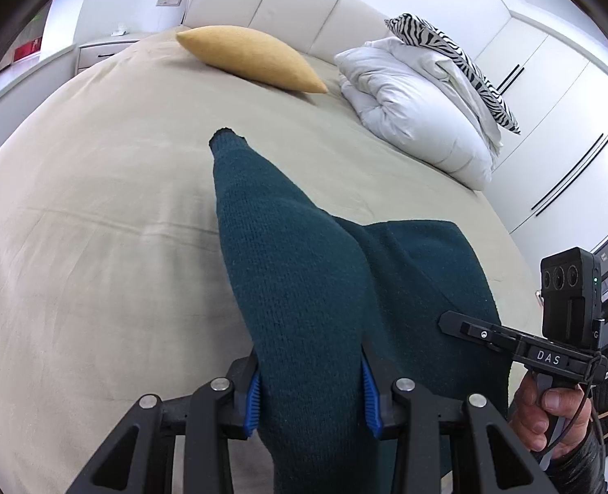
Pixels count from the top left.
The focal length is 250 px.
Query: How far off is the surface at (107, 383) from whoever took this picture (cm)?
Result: Approximately 10 cm
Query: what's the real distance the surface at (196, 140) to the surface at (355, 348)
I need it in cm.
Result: Approximately 31 cm
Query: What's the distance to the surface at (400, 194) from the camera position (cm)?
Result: Approximately 47 cm
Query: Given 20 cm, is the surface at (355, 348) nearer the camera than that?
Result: Yes
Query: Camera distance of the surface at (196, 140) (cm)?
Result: Approximately 29 cm
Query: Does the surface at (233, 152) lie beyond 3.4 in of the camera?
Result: Yes
